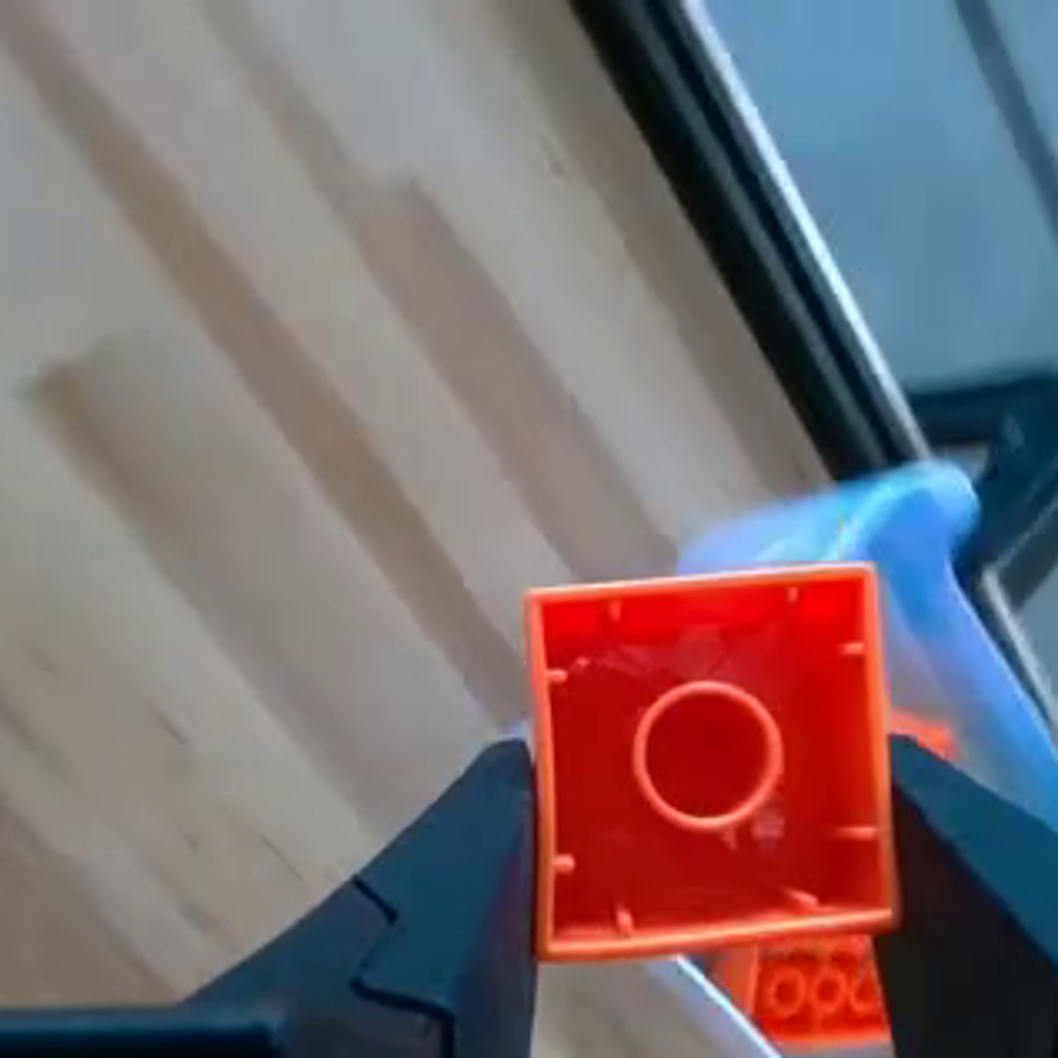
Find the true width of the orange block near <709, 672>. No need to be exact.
3 cm
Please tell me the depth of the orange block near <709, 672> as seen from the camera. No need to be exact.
10 cm
